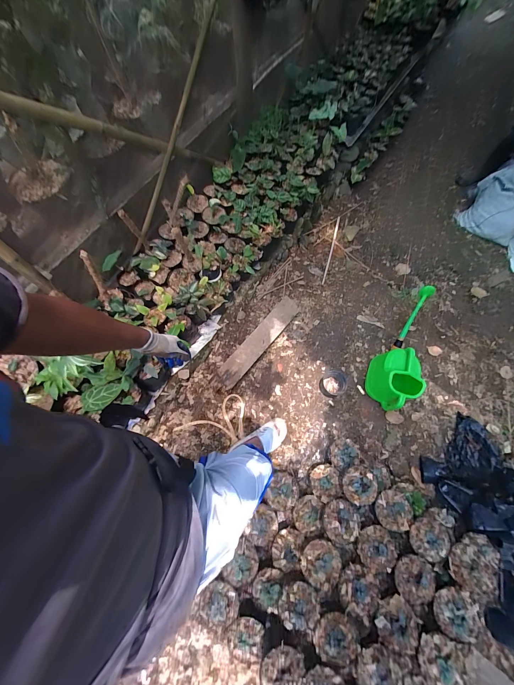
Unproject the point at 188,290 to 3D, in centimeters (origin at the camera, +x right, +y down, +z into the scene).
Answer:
(-35.1, -26.9, 138.9)

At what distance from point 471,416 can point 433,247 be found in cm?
102.8

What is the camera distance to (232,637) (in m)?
0.952

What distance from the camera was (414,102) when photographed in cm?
200.8

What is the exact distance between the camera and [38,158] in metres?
1.116

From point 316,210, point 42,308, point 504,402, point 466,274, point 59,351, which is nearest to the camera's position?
point 42,308

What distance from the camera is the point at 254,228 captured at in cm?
151.6

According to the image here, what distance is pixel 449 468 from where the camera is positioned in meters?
1.195

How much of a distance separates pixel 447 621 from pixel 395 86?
9.880 ft

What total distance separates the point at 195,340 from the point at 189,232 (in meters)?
0.610

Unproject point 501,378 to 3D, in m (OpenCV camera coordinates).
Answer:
(1.296, 0.189, 1.432)

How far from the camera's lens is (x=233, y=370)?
4.462 feet

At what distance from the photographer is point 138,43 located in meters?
1.370

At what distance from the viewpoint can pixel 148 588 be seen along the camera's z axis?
1.065ft

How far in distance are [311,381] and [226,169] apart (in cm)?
136.8

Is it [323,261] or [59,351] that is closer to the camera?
[59,351]

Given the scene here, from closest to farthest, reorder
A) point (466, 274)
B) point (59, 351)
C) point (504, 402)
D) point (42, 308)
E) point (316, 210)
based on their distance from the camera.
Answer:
point (42, 308)
point (59, 351)
point (504, 402)
point (466, 274)
point (316, 210)

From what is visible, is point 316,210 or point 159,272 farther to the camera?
point 316,210

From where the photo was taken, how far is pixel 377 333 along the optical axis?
1471 mm

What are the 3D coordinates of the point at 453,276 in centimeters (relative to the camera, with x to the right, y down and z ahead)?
(121.5, -40.9, 166.9)

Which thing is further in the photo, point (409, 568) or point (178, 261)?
point (178, 261)

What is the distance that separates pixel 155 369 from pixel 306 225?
133.5 centimetres

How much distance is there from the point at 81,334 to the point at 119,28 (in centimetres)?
155.6
